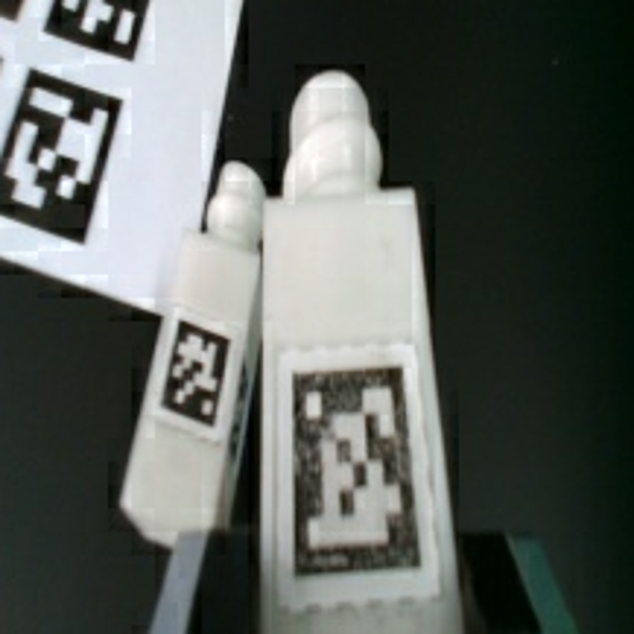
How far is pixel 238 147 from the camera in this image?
0.221 meters

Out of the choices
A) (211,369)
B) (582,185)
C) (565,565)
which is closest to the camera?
(211,369)

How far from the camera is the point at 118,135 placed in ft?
0.717

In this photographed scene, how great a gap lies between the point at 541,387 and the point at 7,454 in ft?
0.719

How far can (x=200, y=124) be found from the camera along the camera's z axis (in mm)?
223

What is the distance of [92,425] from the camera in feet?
0.607

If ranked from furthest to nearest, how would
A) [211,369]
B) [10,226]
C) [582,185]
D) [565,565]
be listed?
[582,185]
[10,226]
[565,565]
[211,369]

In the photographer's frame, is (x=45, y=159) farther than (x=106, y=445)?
Yes

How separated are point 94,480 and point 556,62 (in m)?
0.252

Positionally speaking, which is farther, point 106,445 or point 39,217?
point 39,217

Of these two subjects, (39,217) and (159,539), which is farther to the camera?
(39,217)

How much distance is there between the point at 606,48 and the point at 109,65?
26.4 cm

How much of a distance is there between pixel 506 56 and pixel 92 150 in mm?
211

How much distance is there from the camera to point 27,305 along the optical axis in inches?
7.71

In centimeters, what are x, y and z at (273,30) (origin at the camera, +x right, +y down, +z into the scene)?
(-2.3, -8.4, 24.1)

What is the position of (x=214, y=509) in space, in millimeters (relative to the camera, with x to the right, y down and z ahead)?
(-33, 35, 151)

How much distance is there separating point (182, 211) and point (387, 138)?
3.93 inches

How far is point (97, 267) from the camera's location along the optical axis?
7.94 inches

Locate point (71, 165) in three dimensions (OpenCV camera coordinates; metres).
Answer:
(-0.112, -0.039, 0.213)

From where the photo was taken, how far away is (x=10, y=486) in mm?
177

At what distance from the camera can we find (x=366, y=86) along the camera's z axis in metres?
0.236

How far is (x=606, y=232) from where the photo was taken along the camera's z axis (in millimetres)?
222

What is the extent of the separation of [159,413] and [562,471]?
16.1 centimetres
